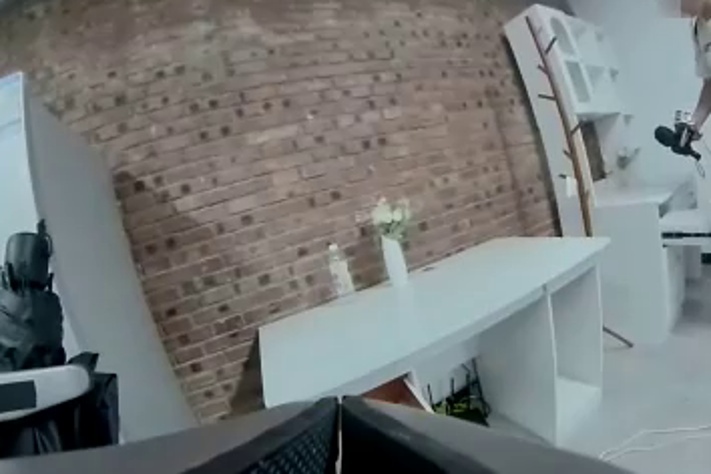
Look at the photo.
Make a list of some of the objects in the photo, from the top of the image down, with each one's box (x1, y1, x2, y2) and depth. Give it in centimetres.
1. wooden coat rack: [524, 16, 595, 237]; 127.3 cm
2. white vase: [382, 237, 408, 287]; 109.5 cm
3. white desk: [259, 239, 609, 444]; 91.2 cm
4. white bottle: [327, 243, 356, 297]; 104.5 cm

